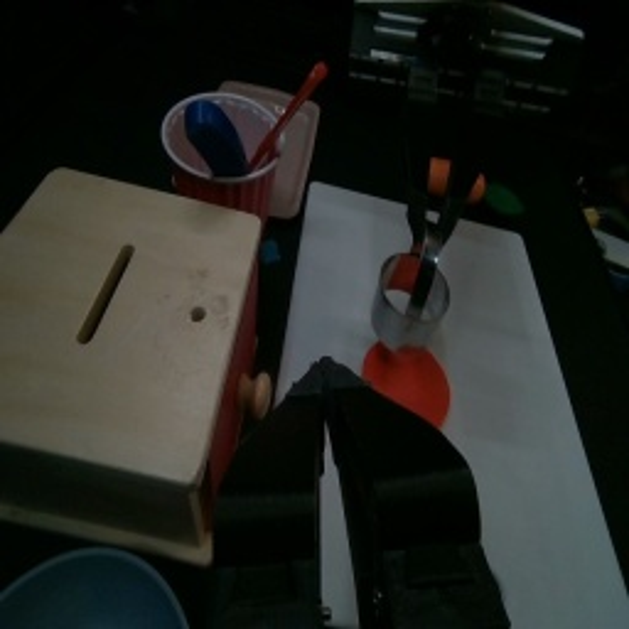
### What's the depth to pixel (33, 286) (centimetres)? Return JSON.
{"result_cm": 20.4}

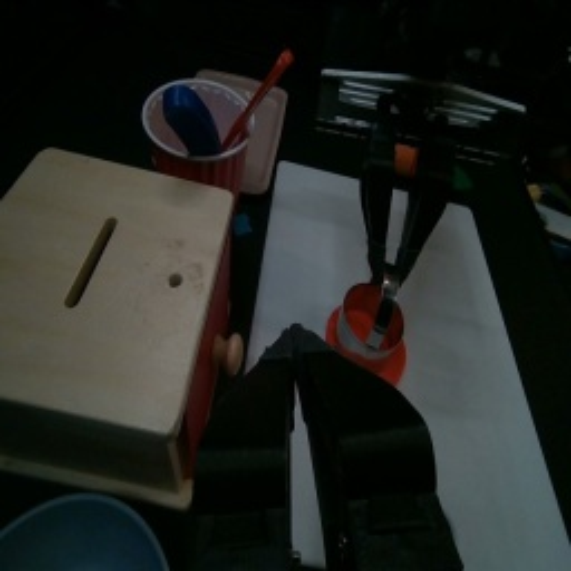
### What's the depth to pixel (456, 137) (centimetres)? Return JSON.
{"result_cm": 24.7}

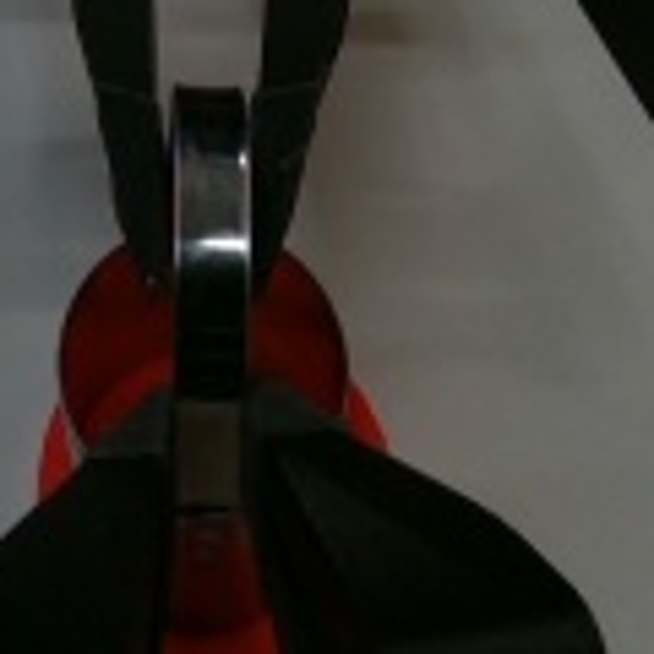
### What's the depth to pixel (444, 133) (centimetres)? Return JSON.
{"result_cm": 26.8}

